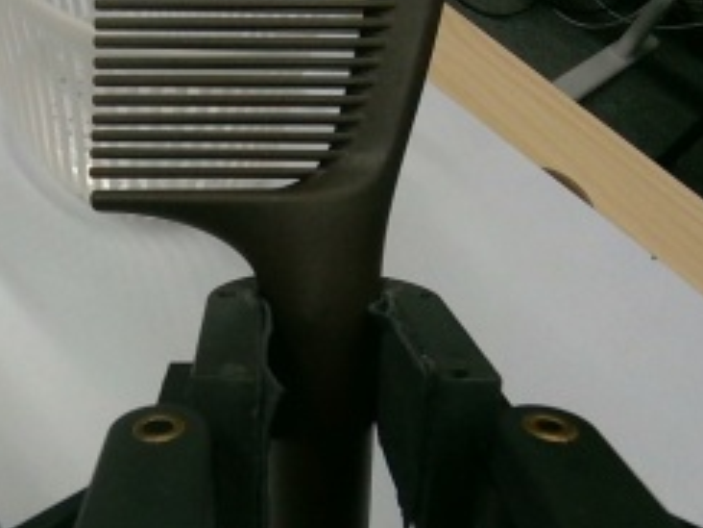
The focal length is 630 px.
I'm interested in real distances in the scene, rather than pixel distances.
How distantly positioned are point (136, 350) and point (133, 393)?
17 mm

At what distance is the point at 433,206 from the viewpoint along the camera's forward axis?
299 mm

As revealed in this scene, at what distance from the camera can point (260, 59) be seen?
3.21 inches

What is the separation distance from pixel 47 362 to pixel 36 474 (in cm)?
4.0

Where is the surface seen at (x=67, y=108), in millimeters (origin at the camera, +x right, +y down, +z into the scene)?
(-96, -53, 203)

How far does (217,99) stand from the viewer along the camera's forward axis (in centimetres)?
8.1

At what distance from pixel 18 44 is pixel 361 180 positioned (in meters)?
0.17

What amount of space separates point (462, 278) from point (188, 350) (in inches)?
4.84

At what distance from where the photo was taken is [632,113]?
145.9 cm

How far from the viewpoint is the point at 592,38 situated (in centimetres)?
157.1

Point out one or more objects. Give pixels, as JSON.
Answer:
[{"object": "dark brown plastic comb", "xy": [335, 238]}]

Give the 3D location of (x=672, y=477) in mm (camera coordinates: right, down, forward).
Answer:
(124, 84, 259)

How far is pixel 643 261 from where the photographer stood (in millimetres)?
313

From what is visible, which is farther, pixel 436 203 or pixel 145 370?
pixel 436 203

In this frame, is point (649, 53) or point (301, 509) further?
point (649, 53)

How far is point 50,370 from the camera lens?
0.21 meters

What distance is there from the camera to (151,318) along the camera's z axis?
23.0 cm

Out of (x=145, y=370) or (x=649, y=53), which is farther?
(x=649, y=53)
